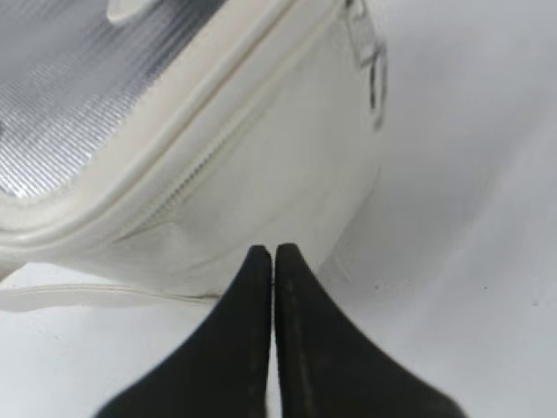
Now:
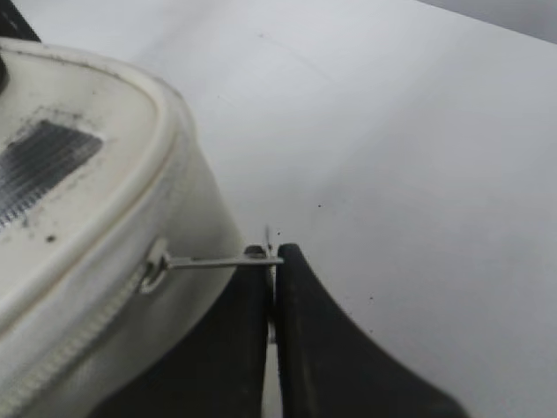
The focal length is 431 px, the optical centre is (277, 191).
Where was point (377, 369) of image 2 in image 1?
on the gripper
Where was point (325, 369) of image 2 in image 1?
on the gripper
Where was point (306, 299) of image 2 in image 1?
on the gripper
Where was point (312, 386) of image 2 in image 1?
on the gripper
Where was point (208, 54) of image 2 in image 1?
out of view
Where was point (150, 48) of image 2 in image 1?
out of view
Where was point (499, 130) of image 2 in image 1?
out of view
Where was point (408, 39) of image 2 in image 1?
out of view
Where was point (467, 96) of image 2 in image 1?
out of view
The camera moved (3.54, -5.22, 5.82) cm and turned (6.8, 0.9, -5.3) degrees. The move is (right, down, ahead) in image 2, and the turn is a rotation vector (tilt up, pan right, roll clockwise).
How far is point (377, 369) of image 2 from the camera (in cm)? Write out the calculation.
In image 1: it moves with the camera, so can't triangulate
Estimated depth ≈ 6.6 cm
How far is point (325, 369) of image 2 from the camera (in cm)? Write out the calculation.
In image 1: it moves with the camera, so can't triangulate
Estimated depth ≈ 6.6 cm
